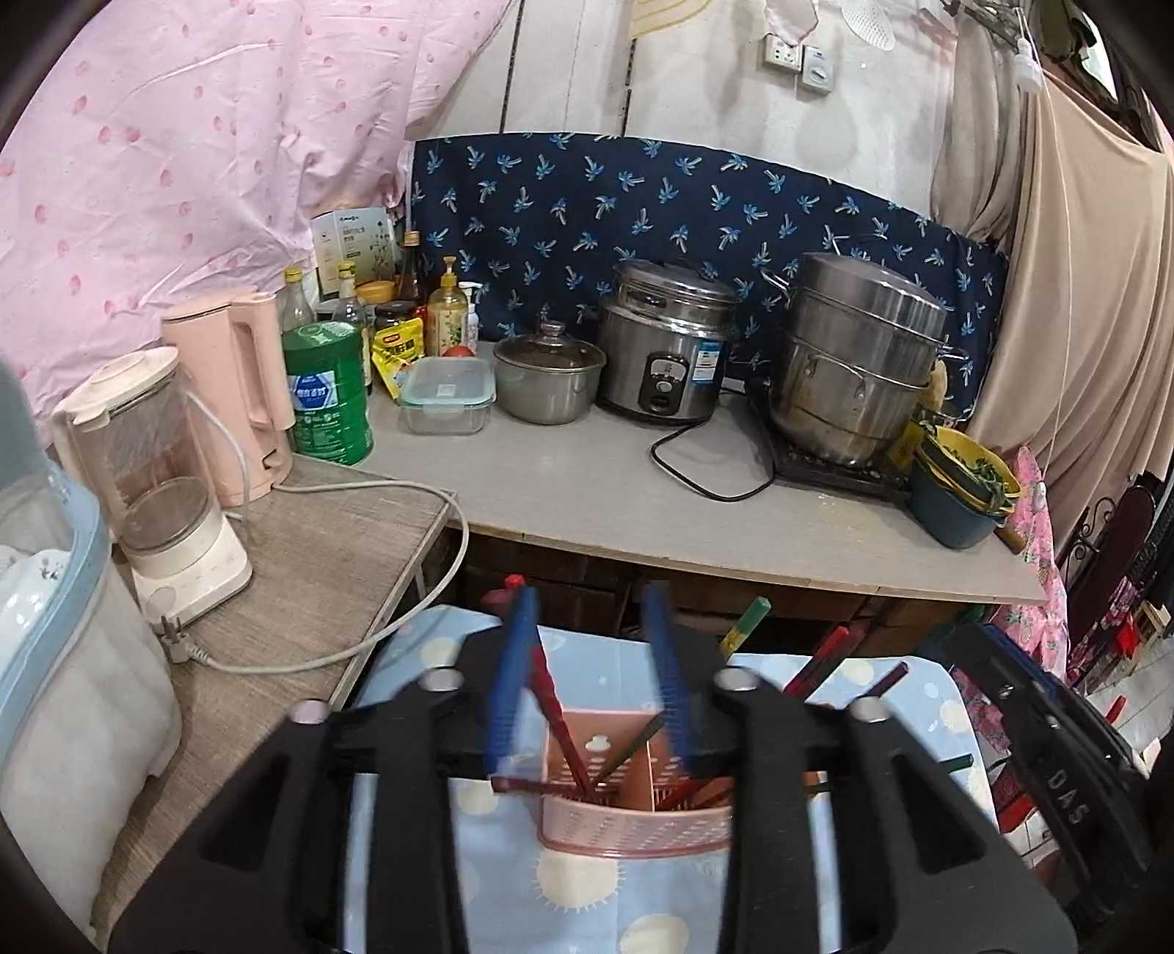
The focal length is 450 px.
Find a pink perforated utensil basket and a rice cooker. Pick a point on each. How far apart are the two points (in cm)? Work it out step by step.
Pink perforated utensil basket: pixel (625, 826), depth ≈ 20.9 cm
Rice cooker: pixel (666, 326), depth ≈ 69.0 cm
Difference across the image ≈ 46.1 cm
Depth difference = 69.0 − 20.9 = 48.1 cm
Total distance = √(difference across the image² + depth difference²) = √(46.1² + 48.1²) = 66.6 cm
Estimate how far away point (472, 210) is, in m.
0.881
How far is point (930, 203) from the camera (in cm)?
75.7
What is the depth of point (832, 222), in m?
0.761
